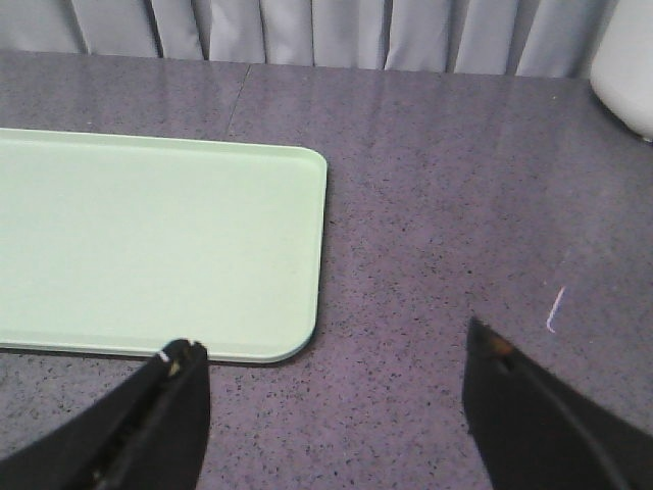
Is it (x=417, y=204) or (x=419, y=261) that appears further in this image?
(x=417, y=204)

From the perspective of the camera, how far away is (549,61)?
27.53 inches

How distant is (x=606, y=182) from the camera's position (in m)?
0.517

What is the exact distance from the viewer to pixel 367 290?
0.389m

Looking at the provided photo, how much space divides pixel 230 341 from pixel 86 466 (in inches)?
11.21

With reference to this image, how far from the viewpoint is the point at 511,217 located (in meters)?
0.465

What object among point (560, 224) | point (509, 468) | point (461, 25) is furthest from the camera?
point (461, 25)

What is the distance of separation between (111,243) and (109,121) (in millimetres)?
219

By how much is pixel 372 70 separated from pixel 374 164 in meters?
0.242

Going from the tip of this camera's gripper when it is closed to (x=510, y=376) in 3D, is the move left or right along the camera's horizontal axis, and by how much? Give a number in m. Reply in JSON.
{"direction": "right", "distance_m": 0.030}

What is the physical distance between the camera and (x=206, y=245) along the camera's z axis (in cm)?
41.8

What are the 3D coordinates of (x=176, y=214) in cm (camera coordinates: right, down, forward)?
(-13.0, -1.6, 44.4)

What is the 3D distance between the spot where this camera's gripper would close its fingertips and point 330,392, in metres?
0.216

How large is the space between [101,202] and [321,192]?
0.648 feet

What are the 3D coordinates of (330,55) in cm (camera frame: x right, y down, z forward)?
(0.9, -24.9, 70.8)

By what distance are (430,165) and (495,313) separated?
20.1 centimetres

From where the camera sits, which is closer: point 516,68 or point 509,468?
point 509,468

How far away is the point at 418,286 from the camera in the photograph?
0.395m

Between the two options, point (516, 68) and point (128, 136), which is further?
point (516, 68)

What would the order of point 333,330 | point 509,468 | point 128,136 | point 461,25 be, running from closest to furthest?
point 509,468 < point 333,330 < point 128,136 < point 461,25

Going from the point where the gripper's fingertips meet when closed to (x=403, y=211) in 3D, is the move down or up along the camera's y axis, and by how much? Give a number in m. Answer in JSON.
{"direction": "up", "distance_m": 0.052}

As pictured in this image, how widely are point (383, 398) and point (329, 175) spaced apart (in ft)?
0.826

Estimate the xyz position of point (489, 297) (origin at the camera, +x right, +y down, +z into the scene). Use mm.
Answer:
(128, 50, 389)

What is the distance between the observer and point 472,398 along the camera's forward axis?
109mm

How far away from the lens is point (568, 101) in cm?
65.7

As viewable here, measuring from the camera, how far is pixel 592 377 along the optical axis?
0.337 meters

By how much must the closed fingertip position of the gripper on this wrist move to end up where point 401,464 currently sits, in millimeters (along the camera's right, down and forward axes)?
(42, 100, 172)
